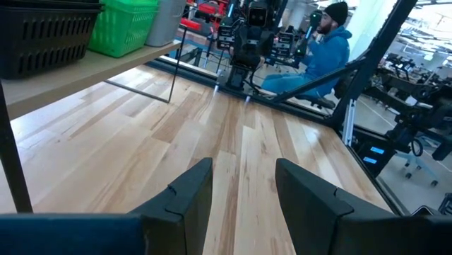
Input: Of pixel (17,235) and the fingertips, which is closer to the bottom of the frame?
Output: pixel (17,235)
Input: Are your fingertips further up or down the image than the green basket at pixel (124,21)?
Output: down
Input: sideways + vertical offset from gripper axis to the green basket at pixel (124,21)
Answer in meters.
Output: left 0.124 m, up 0.081 m
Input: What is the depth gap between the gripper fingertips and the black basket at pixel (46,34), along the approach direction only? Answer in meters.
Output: around 0.084 m
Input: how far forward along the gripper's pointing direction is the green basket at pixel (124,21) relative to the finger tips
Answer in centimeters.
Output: around 17.8 cm
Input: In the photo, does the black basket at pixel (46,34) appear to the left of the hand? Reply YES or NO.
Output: YES
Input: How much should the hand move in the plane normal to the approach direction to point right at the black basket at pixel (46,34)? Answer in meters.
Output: left 0.145 m, up 0.064 m
